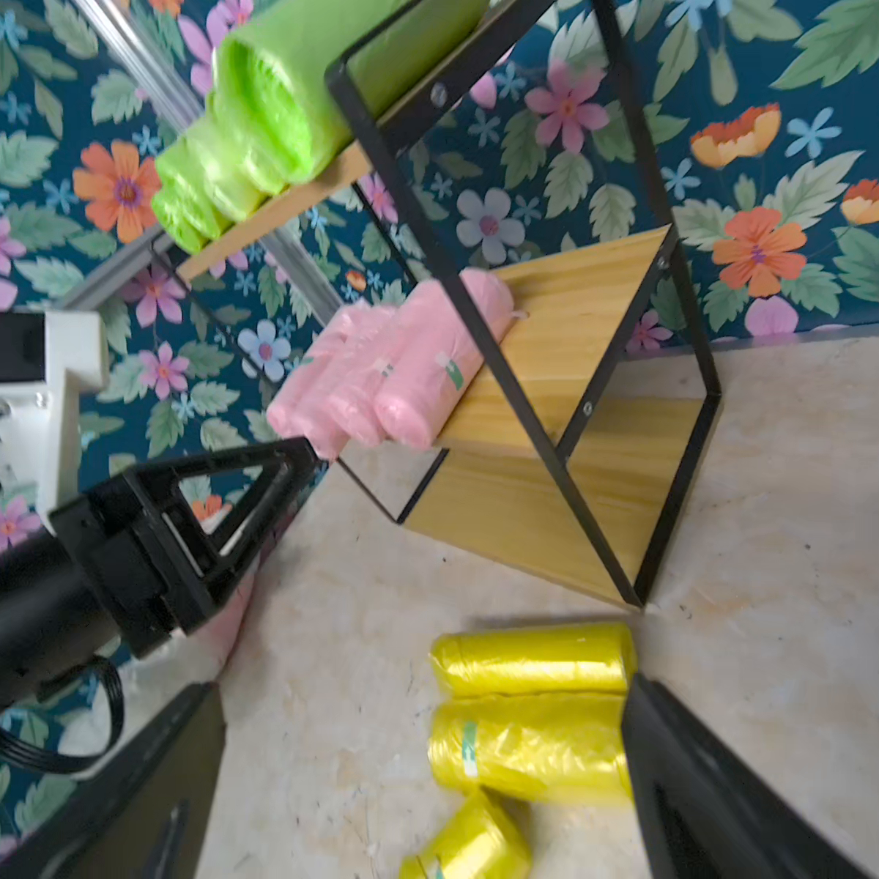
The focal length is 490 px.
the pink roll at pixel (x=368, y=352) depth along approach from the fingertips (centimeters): 29.9
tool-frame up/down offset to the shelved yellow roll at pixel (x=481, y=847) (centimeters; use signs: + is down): 23.9
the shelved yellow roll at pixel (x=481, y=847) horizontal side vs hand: right
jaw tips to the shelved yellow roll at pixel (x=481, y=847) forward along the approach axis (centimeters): 9.0
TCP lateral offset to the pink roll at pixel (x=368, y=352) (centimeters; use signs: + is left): 3.4
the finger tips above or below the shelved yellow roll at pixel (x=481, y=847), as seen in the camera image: above
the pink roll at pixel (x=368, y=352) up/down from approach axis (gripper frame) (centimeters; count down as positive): 3.2
